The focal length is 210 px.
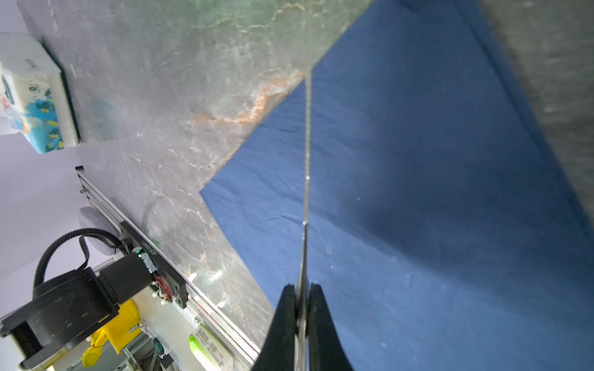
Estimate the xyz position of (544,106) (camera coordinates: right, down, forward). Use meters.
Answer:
(0.075, -0.021, 0.063)

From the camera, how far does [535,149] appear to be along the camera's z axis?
0.067 metres

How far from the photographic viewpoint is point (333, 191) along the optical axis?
11.4cm

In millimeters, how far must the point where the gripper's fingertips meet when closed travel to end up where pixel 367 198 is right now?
55

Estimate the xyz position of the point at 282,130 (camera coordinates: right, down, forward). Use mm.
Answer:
(-10, -26, 119)

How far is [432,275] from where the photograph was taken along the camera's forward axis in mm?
100

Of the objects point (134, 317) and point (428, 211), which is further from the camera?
point (134, 317)

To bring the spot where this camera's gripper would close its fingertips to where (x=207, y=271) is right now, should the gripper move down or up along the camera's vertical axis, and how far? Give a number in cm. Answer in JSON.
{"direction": "down", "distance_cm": 5.7}

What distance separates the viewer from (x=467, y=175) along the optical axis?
0.079 metres

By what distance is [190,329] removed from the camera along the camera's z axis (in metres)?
0.399

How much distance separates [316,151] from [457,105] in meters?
0.061

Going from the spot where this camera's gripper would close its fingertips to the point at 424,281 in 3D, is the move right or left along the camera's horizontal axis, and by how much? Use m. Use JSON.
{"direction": "right", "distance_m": 0.062}

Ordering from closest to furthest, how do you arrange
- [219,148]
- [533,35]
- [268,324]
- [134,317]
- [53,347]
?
[533,35], [219,148], [268,324], [53,347], [134,317]

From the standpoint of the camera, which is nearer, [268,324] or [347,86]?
[347,86]

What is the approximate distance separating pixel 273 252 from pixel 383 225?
9.2 centimetres

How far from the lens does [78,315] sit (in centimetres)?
27.6

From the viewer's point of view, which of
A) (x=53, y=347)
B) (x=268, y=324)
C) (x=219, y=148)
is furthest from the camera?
(x=53, y=347)

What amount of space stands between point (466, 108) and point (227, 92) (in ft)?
0.417

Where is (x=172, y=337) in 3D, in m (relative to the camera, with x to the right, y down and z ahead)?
(-0.321, 0.372, 0.522)

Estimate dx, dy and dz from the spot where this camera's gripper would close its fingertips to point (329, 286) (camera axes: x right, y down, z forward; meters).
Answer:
(0.021, 0.018, 0.048)

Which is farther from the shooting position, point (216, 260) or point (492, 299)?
point (216, 260)

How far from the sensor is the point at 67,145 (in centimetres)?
36.9

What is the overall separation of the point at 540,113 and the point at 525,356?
0.096 metres

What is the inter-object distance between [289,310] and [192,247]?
0.744 feet

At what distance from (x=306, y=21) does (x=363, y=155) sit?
62 mm

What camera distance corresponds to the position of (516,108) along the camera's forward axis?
6.6 cm

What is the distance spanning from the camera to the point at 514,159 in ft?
0.232
